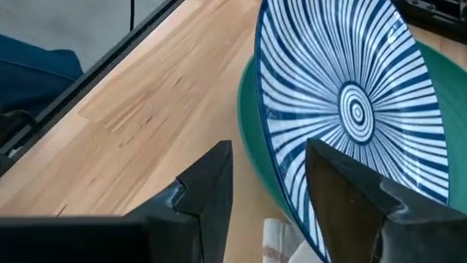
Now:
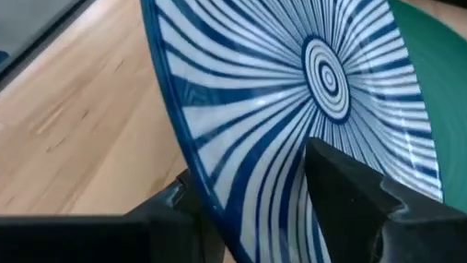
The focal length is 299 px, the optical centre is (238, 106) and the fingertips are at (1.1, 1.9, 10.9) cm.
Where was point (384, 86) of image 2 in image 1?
[409, 123]
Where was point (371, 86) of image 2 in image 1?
[396, 122]
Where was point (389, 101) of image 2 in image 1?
[411, 135]
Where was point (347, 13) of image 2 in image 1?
[383, 66]
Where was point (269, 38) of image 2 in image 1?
[314, 81]
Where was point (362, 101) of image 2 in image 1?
[384, 131]
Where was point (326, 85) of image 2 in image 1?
[354, 117]
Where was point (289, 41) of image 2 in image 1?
[330, 84]
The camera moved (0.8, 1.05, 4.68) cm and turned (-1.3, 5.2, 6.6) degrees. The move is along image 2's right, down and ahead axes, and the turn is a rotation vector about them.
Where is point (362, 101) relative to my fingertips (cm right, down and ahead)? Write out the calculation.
In image 1: (384, 131)
Lens distortion: small
With the camera's turn undone = (384, 131) rotated by (1.3, -5.2, -6.6) degrees = (353, 109)
Disparity in x = 353 - 362 = -9 px, too small to triangulate
Depth by eye ≈ 15.5 cm
Right of the camera = (x - centre x) · depth / focal length = (362 - 238) · 15.5 / 299 = 6.4 cm
Down from the camera = (y - centre y) · depth / focal length = (101 - 106) · 15.5 / 299 = -0.3 cm
From the fingertips = (right, down, depth) - fingertips = (6.4, -0.3, 15.5) - (1.1, 1.9, 10.9) = (5.3, -2.2, 4.6) cm
Between the fingers? no
